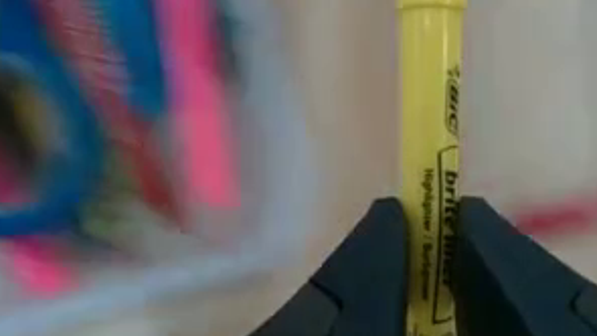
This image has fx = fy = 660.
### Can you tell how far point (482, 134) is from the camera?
About 185 mm

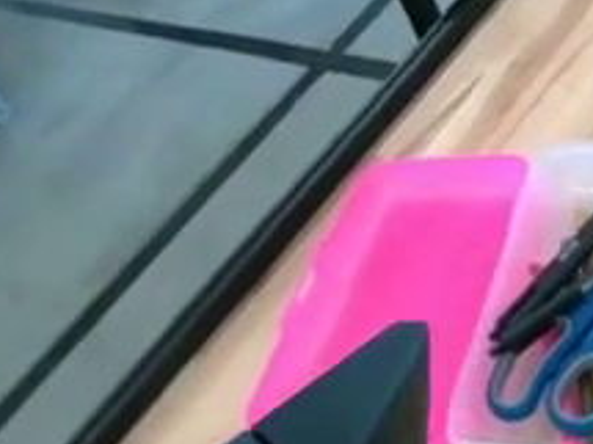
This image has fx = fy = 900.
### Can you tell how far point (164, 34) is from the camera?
About 3142 mm

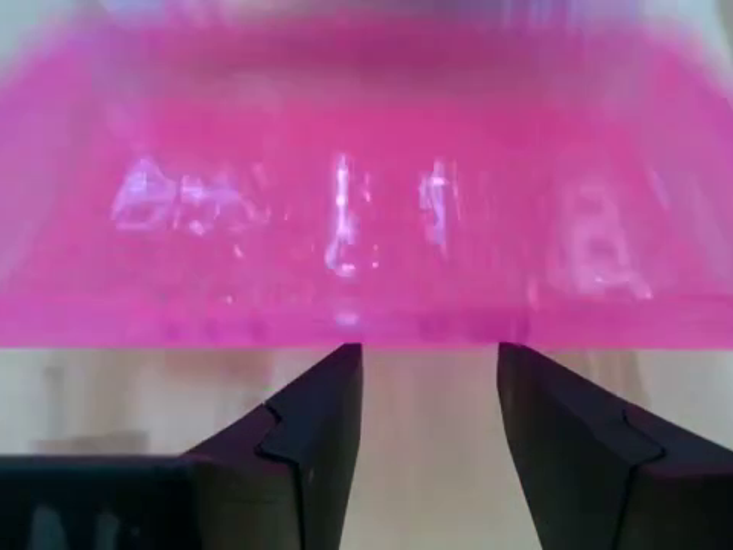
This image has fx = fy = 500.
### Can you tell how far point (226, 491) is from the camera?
About 39 mm

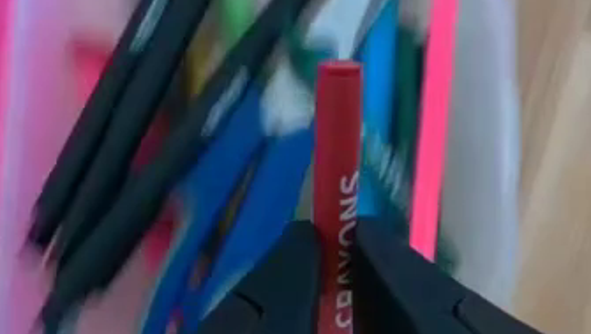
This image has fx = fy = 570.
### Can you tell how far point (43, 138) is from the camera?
About 157 mm

